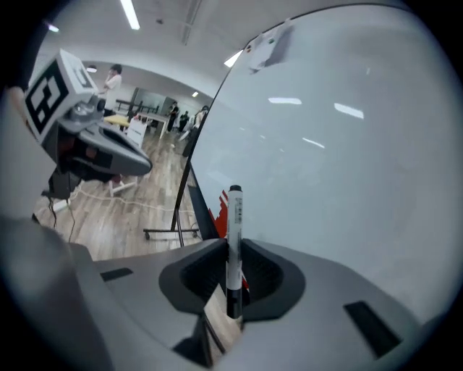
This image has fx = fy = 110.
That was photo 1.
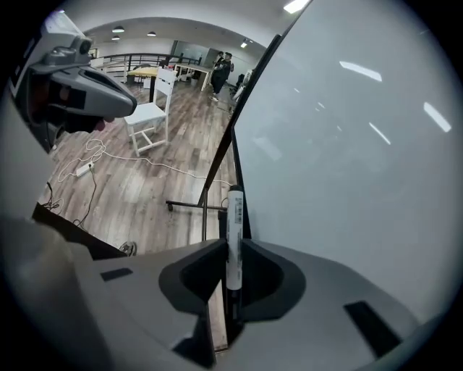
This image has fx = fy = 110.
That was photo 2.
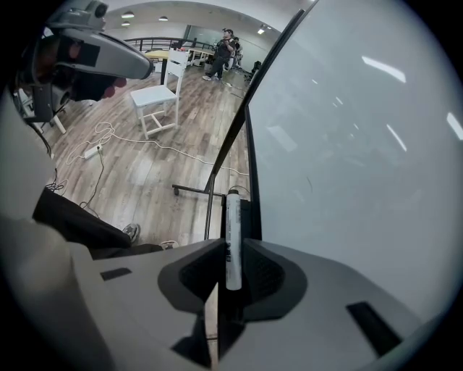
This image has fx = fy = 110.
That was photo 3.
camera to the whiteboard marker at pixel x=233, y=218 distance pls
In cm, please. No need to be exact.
11
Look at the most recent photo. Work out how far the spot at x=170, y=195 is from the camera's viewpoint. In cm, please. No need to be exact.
87
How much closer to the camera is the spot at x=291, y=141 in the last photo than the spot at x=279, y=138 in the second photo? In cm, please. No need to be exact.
3
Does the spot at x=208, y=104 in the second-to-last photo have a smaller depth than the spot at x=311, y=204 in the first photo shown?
no
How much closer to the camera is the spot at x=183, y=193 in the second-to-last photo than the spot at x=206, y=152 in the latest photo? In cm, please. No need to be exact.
21
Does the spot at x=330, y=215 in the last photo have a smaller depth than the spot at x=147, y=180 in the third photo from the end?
yes
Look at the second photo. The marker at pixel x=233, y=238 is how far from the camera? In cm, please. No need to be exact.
11
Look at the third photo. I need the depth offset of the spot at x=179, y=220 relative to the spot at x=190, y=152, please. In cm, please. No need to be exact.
-31
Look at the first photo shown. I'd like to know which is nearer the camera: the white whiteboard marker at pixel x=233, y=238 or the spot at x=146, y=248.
white whiteboard marker at pixel x=233, y=238
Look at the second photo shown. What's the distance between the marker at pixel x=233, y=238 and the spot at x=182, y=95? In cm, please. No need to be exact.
370
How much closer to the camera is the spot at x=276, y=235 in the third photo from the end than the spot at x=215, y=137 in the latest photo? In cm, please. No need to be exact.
122
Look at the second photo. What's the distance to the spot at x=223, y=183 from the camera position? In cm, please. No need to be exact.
132
